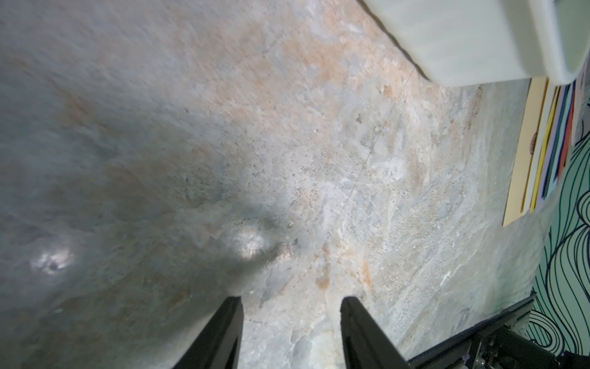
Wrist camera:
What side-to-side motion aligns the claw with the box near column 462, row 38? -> 8.7 cm to the right
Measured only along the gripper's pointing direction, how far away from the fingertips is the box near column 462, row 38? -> 6.2 cm
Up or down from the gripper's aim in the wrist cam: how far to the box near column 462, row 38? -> 10.4 cm up
